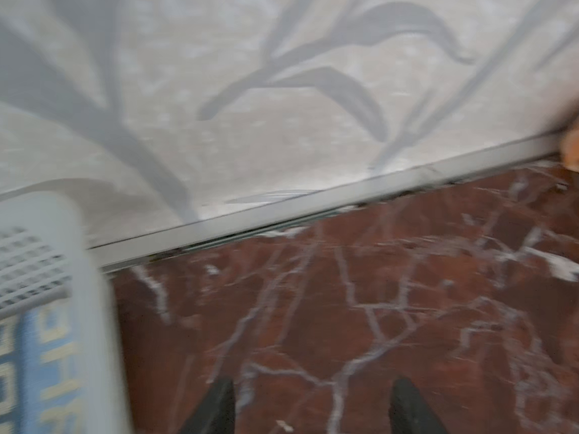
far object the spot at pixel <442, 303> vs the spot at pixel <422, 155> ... spot at pixel <422, 155>
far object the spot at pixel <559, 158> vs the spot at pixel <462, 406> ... spot at pixel <559, 158>
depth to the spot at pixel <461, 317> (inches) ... 12
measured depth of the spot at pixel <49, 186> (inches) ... 11
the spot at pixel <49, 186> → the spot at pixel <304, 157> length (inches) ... 8
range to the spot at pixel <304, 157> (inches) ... 13
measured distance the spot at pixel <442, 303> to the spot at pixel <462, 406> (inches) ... 3
